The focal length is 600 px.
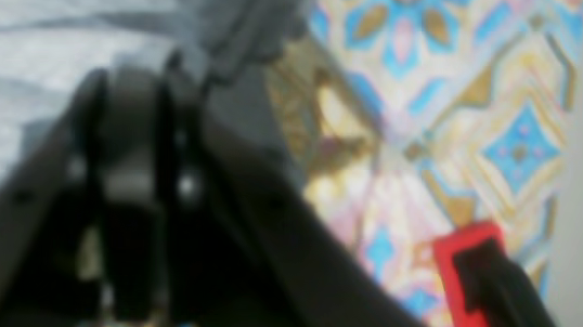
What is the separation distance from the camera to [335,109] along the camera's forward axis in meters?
0.249

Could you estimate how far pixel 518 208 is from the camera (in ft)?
0.975

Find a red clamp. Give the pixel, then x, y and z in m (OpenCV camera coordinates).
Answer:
[465, 285], at (0.070, 0.051, 0.278)

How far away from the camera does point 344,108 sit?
0.821 feet

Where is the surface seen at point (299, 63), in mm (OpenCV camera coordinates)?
(2, -39, 239)

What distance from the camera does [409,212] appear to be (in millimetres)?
272

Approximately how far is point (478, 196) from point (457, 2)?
84mm

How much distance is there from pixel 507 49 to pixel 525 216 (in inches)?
2.97

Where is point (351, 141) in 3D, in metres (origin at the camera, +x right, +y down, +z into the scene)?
(0.022, -0.009, 0.254)

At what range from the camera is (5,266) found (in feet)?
0.213

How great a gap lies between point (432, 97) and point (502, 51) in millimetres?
38

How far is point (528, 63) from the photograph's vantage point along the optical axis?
0.286 metres

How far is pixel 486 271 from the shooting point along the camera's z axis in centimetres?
27.2

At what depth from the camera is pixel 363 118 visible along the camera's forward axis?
25.5 centimetres
